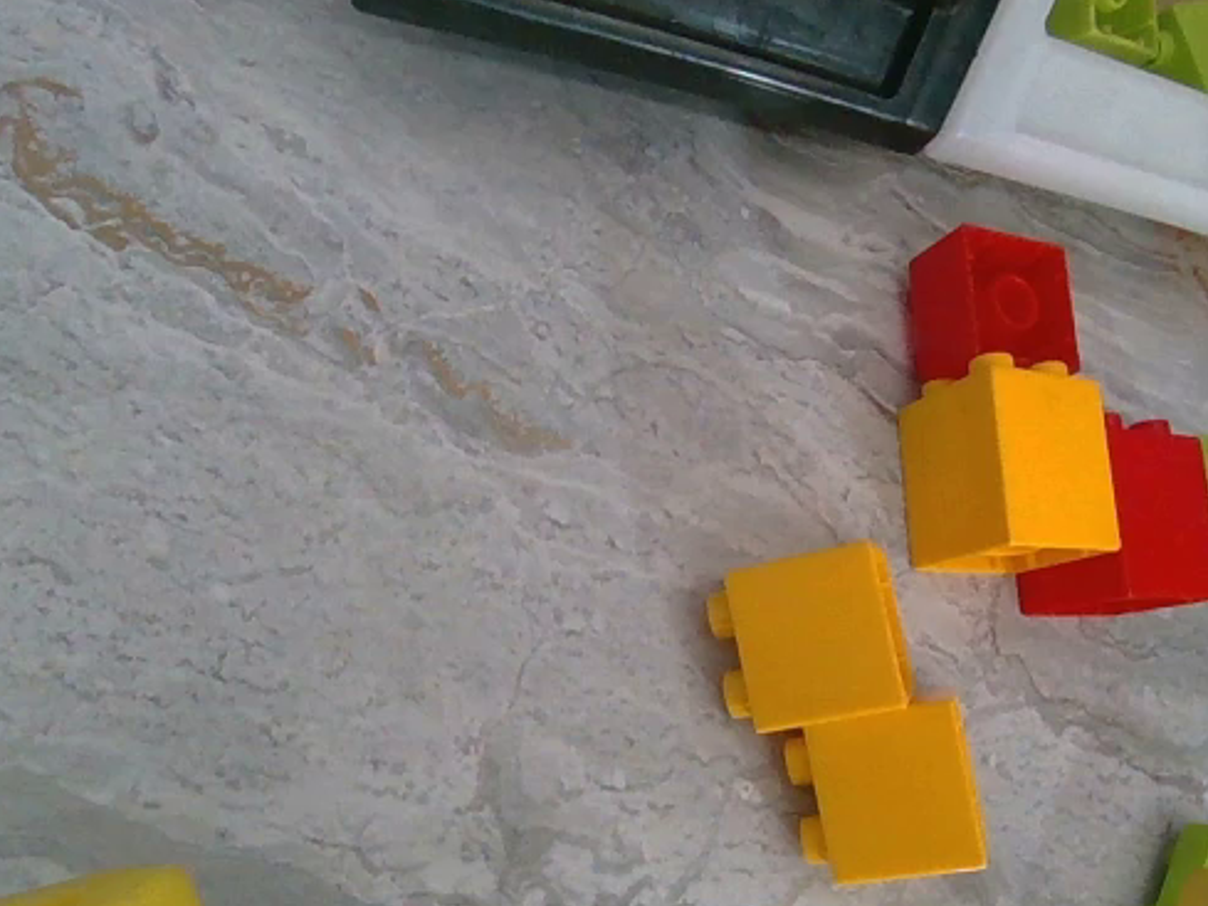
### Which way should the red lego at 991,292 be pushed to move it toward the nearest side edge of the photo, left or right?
Right

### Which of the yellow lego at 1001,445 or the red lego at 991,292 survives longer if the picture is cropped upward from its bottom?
The red lego

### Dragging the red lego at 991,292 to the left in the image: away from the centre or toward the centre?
Toward the centre

